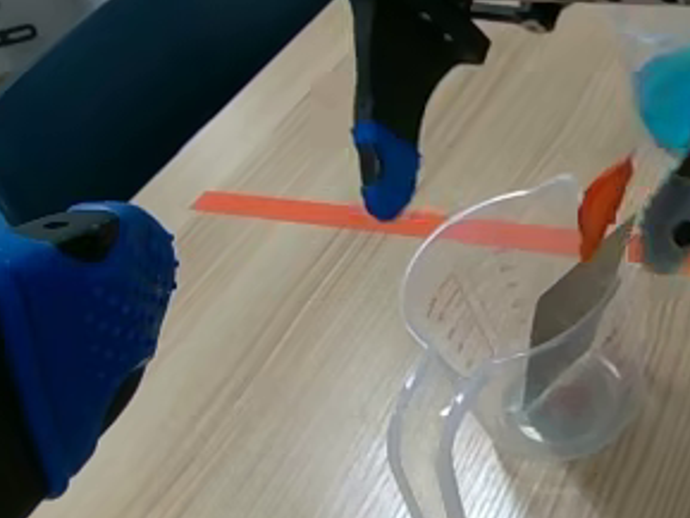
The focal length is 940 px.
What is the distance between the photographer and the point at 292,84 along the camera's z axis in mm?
755

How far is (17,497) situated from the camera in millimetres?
95

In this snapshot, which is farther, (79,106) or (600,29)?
(79,106)

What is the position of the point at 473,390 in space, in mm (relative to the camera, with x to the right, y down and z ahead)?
(46, 46, 334)

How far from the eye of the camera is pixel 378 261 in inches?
21.46

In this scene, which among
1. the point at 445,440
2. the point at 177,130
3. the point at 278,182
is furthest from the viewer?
the point at 177,130

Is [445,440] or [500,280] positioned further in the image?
[500,280]

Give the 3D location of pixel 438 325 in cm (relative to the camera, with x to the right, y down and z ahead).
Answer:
(4.0, 2.8, 39.9)

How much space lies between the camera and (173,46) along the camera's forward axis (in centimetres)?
83.8

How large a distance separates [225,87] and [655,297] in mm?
526

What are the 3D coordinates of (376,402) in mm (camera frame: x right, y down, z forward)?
(16, 70, 466)

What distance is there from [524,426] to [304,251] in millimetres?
220

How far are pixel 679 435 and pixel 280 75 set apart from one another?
0.492m

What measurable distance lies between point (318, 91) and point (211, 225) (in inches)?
5.96

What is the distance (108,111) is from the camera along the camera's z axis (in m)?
0.799

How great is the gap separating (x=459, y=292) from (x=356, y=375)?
0.097m

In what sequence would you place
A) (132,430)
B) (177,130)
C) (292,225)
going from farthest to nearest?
(177,130) > (292,225) > (132,430)

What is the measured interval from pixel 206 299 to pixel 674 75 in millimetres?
302

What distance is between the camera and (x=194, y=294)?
0.591 m

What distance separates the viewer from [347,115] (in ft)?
2.236

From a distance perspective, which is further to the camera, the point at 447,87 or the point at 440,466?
the point at 447,87

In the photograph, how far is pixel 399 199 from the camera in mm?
321

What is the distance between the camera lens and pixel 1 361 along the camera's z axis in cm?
9.3
